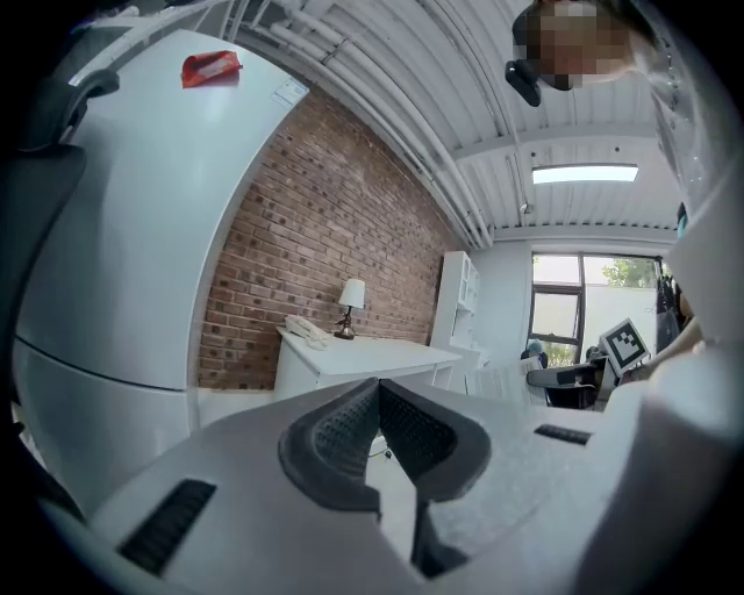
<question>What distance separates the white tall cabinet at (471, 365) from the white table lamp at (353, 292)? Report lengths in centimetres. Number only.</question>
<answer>142.5</answer>
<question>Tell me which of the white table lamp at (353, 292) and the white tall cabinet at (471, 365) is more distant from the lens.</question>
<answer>white tall cabinet</answer>
